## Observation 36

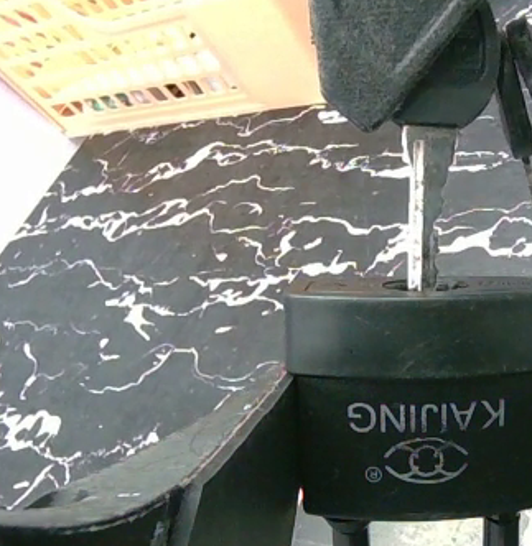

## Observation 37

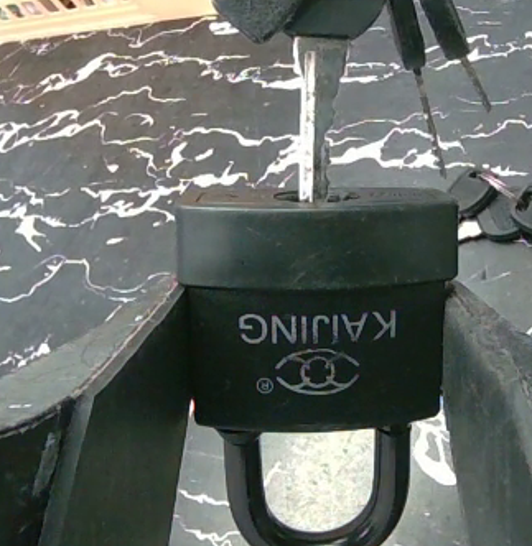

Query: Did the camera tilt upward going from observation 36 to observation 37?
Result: No
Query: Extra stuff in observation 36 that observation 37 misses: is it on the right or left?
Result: Left
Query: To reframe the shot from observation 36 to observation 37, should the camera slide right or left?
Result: Right
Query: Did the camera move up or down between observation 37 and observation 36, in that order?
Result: Up
